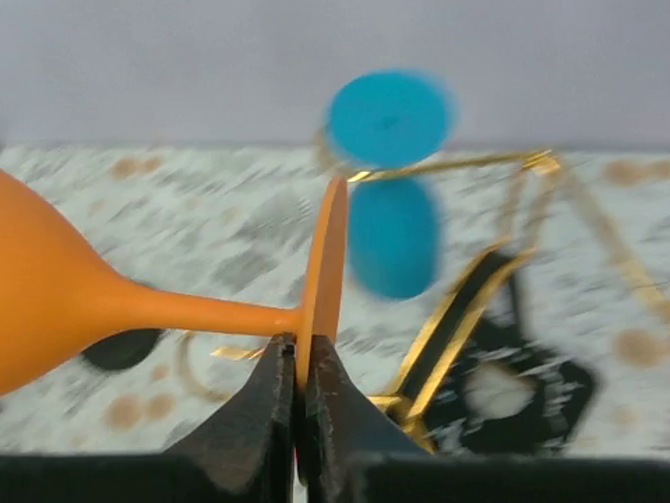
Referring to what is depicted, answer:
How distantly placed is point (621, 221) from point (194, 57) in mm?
487

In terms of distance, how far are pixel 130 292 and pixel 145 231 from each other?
62.2cm

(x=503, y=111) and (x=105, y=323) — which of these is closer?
(x=105, y=323)

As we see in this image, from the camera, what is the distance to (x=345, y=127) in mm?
361

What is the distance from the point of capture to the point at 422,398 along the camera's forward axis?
0.293 metres

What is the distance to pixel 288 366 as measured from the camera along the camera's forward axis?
118mm

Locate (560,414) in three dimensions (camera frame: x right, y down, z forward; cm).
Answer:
(18.7, 13.6, 50.6)

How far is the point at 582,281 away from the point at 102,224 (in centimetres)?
56.7

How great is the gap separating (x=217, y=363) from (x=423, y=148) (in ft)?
1.198

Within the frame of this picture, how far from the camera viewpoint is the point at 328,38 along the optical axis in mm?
624

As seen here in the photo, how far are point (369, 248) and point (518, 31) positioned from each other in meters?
0.292

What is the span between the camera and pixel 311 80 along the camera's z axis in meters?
0.677

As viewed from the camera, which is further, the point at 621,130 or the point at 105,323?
the point at 621,130

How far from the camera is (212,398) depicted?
1.939ft

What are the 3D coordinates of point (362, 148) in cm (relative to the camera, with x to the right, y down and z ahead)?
(1.5, -5.9, 35.2)

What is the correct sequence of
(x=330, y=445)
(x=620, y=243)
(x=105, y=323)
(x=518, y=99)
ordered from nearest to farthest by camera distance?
1. (x=330, y=445)
2. (x=105, y=323)
3. (x=620, y=243)
4. (x=518, y=99)

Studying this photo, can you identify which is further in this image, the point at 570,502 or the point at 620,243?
the point at 620,243

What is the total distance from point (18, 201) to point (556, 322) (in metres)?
0.519

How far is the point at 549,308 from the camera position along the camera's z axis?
58.2cm

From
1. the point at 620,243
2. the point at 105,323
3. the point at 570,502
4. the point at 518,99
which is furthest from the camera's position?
the point at 518,99

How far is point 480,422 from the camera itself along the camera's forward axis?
0.514 meters

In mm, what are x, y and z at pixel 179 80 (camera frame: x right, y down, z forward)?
(-185, -202, 714)

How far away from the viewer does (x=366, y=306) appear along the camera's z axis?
2.037 feet
